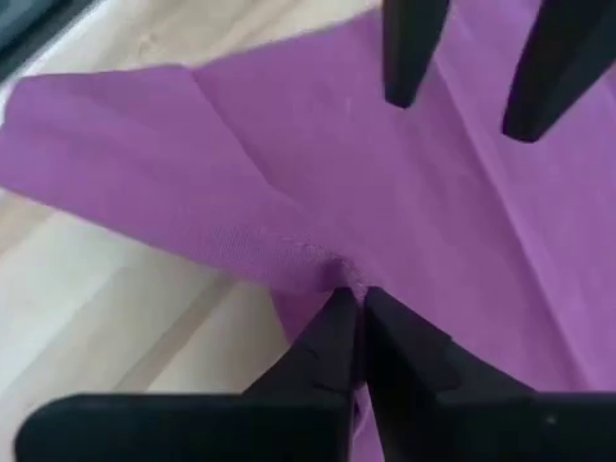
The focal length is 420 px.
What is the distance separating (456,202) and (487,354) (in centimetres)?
7.3

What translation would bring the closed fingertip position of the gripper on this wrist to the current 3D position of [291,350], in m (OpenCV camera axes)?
(-0.015, 0.001, -0.039)

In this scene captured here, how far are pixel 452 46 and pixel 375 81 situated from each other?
47mm

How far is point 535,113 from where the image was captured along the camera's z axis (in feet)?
0.28

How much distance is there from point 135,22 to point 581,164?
23.6cm

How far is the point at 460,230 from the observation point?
198mm

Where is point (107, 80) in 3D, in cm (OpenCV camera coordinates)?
(-9.4, -7.1, 19.6)

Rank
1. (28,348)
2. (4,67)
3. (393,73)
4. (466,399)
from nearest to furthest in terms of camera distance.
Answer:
(466,399) → (393,73) → (28,348) → (4,67)

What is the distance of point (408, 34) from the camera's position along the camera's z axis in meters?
0.08

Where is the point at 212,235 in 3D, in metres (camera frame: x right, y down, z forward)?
(-0.029, 0.001, 0.126)

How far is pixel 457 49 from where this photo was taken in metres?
0.21

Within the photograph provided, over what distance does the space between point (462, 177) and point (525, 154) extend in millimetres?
37

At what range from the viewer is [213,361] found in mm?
178

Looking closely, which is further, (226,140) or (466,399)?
(226,140)

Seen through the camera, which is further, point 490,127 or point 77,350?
point 490,127

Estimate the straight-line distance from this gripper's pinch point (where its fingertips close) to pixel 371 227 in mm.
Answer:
90

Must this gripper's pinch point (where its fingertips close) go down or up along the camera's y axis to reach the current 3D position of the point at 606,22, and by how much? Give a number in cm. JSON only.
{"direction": "up", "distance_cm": 5.7}

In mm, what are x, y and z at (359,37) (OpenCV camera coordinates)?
(27, -99, 212)

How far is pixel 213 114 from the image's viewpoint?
7.76 inches

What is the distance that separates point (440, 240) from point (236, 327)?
0.10 metres

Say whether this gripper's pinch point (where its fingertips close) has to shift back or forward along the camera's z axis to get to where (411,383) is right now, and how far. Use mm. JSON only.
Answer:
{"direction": "back", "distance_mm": 44}

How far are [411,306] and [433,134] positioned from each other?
3.38 inches

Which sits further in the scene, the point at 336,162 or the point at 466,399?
the point at 336,162

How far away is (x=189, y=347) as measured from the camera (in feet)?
0.58

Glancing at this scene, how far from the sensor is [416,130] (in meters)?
0.21

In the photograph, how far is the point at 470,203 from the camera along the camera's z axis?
20.1 cm

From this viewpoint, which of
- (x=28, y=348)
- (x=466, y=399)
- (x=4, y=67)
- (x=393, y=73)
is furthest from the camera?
(x=4, y=67)
